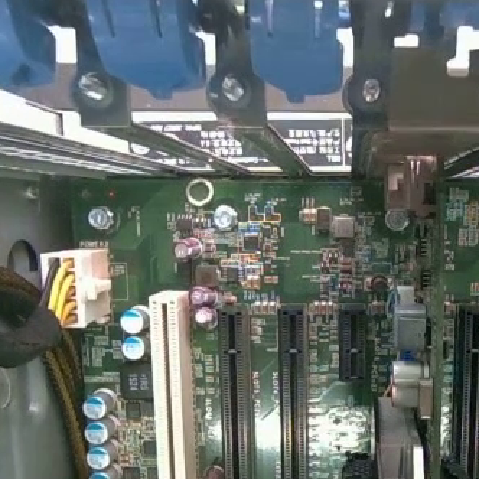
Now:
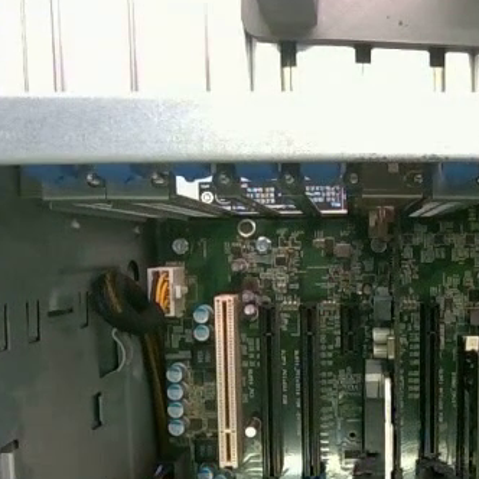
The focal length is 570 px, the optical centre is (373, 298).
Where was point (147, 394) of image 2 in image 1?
[59, 433]
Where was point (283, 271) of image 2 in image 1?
[255, 258]
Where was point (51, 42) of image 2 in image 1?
out of view
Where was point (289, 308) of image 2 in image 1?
[264, 311]
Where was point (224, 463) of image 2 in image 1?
out of view
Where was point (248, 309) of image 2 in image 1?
[202, 314]
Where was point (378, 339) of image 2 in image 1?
[402, 382]
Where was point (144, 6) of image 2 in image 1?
out of view
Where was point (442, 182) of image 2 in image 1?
out of view
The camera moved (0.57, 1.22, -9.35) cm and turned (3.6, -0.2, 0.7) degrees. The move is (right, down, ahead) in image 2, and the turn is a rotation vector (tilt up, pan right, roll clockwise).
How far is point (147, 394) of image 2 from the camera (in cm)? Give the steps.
Same point in image 1: (59, 433)
Lens distortion: small
With the camera's turn undone = (59, 433) rotated by (-3.6, 0.2, -0.7) degrees = (58, 475)
Disparity in x = 58 - 147 = -89 px
Pixels from centre = 58 - 373 = -315 px
Depth = (focal length * move right - pixels from centre * move ahead) / disparity = (570 * 0.57 - (-315) * (-9.35)) / (-89) = (324.9 - 2945.25) / (-89) = -2620.35 / (-89) = 29.4 cm
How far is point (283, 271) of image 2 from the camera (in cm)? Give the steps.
Same point in image 1: (255, 258)
Lens distortion: small
With the camera's turn undone = (255, 258) rotated by (-3.6, 0.2, -0.7) degrees = (257, 295)
Disparity in x = 257 - 283 = -26 px
Pixels from centre = 257 - 373 = -116 px
Depth = (focal length * move right - pixels from centre * move ahead) / disparity = (570 * 0.57 - (-116) * (-9.35)) / (-26) = (324.9 - 1084.6) / (-26) = -759.7 / (-26) = 29.2 cm
